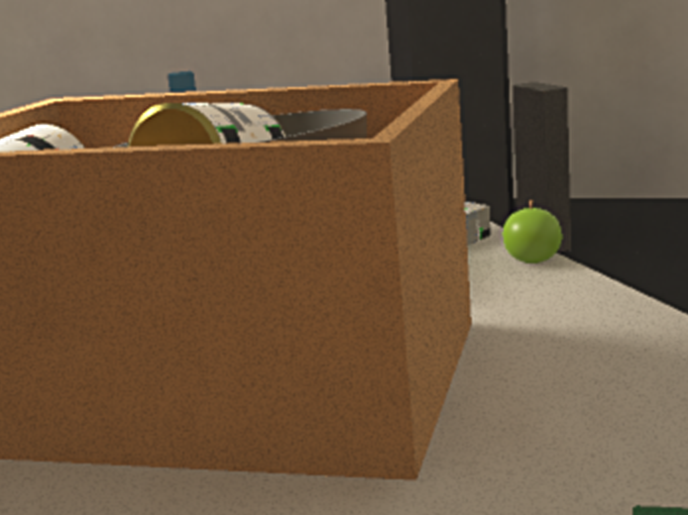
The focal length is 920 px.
real distance the spot at column 145, row 462 to the spot at column 306, row 446 - 11.9 cm
the spot at column 145, row 462 camera distance - 64.2 cm
depth at the spot at column 94, row 309 - 61.3 cm
camera-to-spot at column 306, row 446 distance - 60.4 cm
the spot at column 474, row 347 depth beyond the spot at column 62, row 325 - 15.3 cm
estimated 3D distance, the spot at column 474, row 347 to the spot at column 94, row 309 - 32.2 cm
